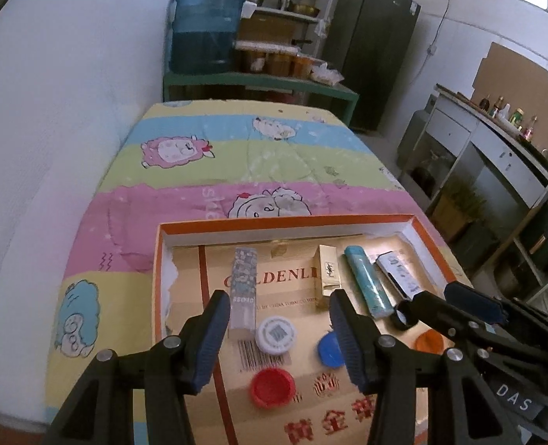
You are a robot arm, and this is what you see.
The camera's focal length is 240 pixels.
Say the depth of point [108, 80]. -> 10.3 inches.
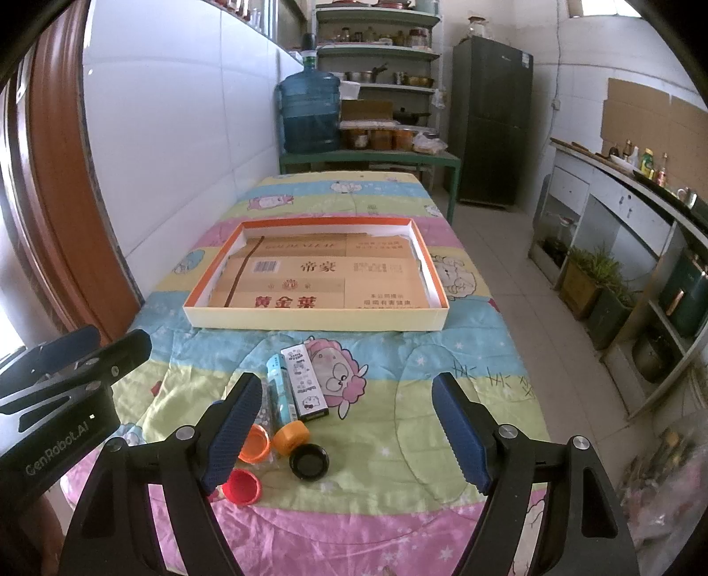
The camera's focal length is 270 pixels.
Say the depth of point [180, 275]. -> 15.0 inches.
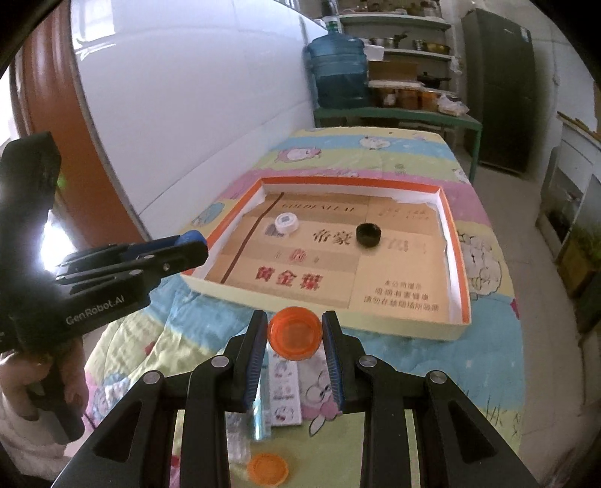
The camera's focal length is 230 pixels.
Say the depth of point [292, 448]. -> 5.2 inches.
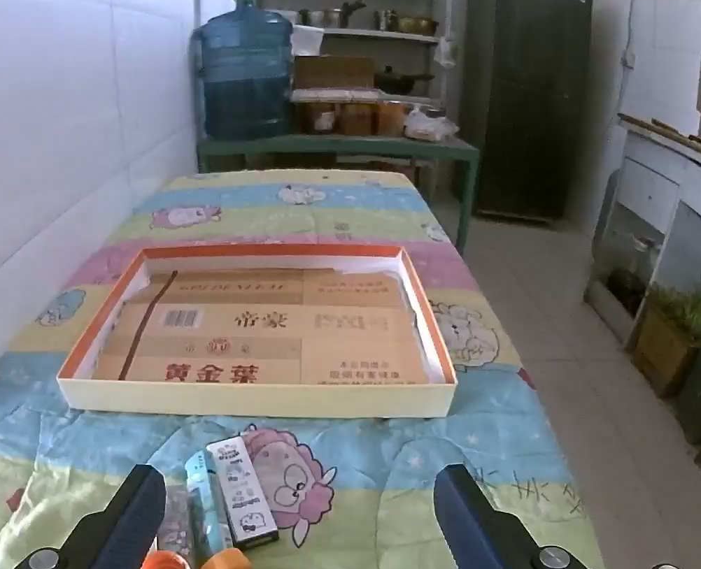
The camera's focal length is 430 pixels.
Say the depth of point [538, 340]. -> 52.2 inches.
